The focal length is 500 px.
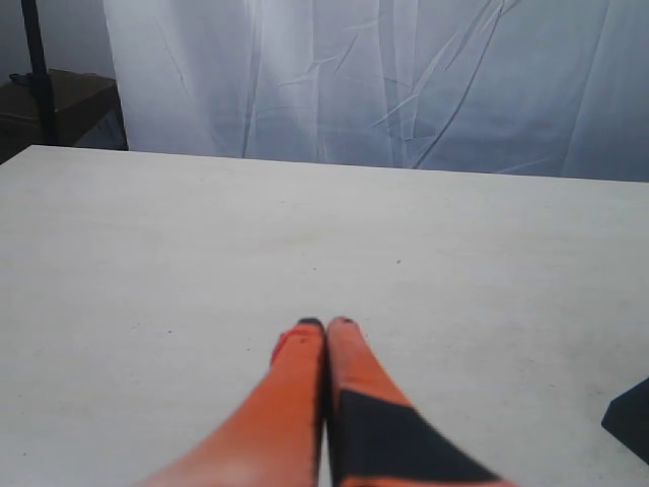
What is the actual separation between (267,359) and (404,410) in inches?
12.15

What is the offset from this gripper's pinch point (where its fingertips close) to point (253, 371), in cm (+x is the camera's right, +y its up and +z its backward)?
(-5.2, -7.7, -24.3)

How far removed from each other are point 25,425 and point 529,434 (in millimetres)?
322

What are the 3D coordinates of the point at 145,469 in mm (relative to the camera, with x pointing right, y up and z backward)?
(-103, -145, -294)

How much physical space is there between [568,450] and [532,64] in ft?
1.98

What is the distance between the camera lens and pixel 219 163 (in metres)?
0.68

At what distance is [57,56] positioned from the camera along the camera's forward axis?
0.95 m

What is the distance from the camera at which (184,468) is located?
0.200 ft

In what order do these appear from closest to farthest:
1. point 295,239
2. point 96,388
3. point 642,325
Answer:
point 96,388 → point 642,325 → point 295,239

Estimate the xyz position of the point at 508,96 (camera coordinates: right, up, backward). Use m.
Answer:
(0.290, 0.193, -0.783)

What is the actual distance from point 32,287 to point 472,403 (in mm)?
369

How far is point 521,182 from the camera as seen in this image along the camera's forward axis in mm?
683

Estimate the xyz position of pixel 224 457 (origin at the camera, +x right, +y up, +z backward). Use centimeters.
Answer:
(-1.2, -3.0, -6.4)

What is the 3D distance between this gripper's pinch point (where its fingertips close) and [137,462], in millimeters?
238

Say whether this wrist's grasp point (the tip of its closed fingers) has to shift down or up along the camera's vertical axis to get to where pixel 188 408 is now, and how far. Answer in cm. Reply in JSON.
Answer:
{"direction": "down", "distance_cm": 9.2}

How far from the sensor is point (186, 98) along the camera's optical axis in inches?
30.96

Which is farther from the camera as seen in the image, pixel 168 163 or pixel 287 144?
pixel 287 144

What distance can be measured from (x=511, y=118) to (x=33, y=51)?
741 mm

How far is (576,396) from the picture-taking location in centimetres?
36.0

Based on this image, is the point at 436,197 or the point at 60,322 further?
the point at 436,197

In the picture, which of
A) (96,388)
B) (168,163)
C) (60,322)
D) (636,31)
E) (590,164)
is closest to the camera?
(96,388)

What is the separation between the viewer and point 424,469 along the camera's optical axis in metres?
0.06

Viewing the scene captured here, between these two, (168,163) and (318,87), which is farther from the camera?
(318,87)

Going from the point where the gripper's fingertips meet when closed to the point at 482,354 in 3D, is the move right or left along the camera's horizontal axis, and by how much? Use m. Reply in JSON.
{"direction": "right", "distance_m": 0.122}

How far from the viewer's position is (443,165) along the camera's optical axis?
2.788ft

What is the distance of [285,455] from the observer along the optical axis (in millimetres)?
65

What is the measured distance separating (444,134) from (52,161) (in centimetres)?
58.1
